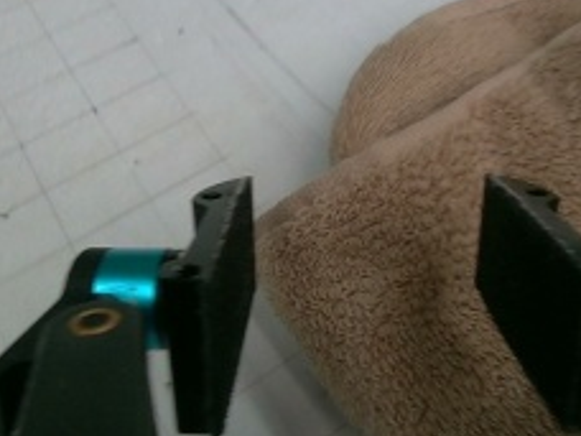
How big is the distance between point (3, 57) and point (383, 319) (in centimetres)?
15.5

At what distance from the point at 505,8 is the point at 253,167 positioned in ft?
0.316

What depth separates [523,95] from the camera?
14.6cm

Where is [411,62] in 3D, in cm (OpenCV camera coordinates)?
(3.6, -4.6, 16.1)

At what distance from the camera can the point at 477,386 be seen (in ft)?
0.325

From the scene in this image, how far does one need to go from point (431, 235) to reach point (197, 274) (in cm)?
6.2

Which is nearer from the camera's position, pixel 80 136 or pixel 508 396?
pixel 508 396

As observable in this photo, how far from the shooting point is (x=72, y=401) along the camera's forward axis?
0.056 metres

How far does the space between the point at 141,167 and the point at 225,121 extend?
28mm

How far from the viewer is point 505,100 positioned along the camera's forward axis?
14.5cm

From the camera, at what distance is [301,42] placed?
182 mm

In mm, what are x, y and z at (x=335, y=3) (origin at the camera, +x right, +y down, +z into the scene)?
(16, -75, 190)

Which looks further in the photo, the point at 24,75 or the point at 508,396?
the point at 24,75

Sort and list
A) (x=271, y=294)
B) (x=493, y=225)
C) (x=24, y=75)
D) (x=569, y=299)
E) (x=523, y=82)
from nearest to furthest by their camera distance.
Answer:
(x=569, y=299)
(x=493, y=225)
(x=271, y=294)
(x=523, y=82)
(x=24, y=75)

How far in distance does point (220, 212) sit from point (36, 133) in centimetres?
10.6

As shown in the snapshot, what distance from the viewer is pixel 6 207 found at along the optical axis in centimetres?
15.7

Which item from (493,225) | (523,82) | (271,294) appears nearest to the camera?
(493,225)

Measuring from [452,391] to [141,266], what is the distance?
0.059 metres

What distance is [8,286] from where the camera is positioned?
5.75 inches

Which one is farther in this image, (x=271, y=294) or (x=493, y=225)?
(x=271, y=294)

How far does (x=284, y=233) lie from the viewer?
12.0 cm

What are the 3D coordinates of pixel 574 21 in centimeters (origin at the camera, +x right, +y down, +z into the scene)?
(8.9, -6.2, 16.9)

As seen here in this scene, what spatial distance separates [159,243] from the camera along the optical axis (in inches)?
5.89
